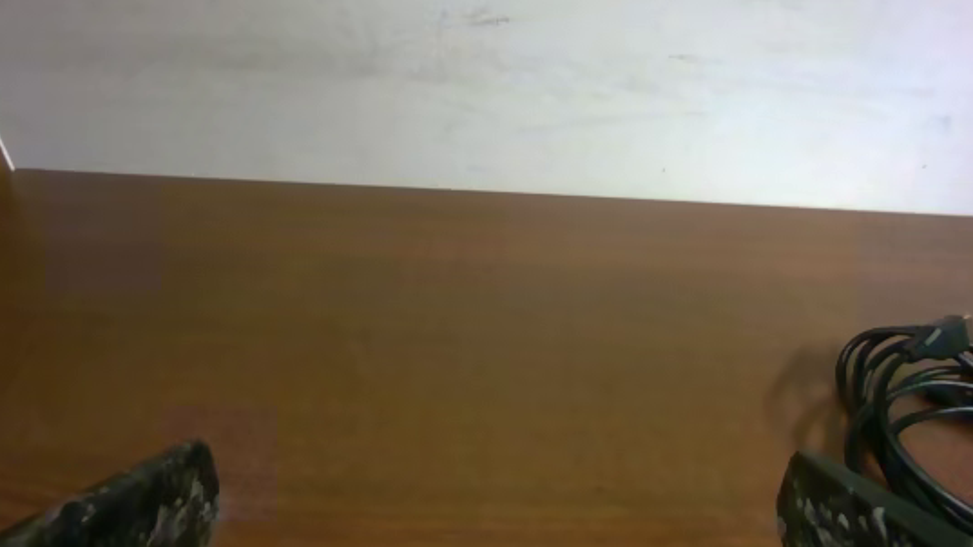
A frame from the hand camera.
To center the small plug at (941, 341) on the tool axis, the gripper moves 243 mm to the right and 109 mm down.
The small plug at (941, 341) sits 338 mm from the gripper's fingertips.
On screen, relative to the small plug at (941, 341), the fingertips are lower.
